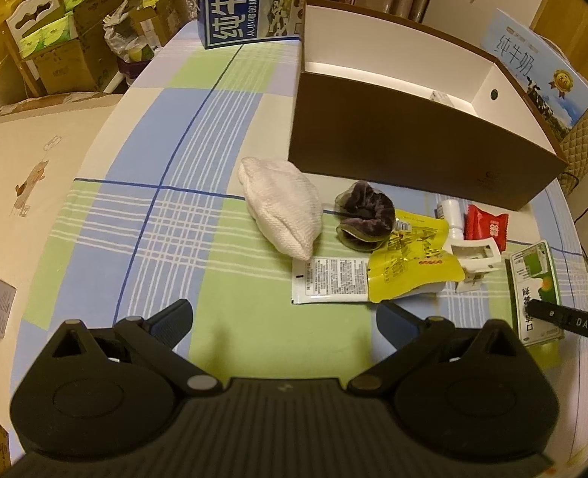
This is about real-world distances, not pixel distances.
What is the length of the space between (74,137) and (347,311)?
0.891 m

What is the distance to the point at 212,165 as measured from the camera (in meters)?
0.281

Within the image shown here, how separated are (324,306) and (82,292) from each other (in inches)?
8.82

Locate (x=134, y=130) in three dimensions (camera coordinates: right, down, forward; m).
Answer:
(-0.199, -0.135, 0.292)

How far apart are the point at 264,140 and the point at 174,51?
289mm

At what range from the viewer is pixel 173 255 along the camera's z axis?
0.234 m

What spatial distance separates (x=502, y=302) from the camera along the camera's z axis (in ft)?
0.818

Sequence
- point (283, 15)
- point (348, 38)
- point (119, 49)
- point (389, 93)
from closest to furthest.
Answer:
point (389, 93) < point (348, 38) < point (283, 15) < point (119, 49)

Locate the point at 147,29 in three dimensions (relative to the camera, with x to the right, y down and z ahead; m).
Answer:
(-0.501, -0.722, 0.668)

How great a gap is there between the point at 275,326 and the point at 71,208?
25.4 centimetres

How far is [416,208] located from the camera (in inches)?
11.36

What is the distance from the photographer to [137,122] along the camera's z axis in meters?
0.298

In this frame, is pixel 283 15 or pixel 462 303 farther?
pixel 283 15

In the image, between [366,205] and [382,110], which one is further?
[366,205]

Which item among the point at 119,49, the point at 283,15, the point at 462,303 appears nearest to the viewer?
the point at 462,303

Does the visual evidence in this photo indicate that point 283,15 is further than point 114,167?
Yes

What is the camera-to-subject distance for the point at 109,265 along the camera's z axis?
220 mm

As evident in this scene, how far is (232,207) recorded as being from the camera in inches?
10.34

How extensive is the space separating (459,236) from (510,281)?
105mm

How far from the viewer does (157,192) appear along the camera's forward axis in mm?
260

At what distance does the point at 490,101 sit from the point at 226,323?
1.703 feet

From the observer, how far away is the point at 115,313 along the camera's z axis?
202 millimetres

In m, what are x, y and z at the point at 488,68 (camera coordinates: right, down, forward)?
(0.345, -0.293, 0.333)
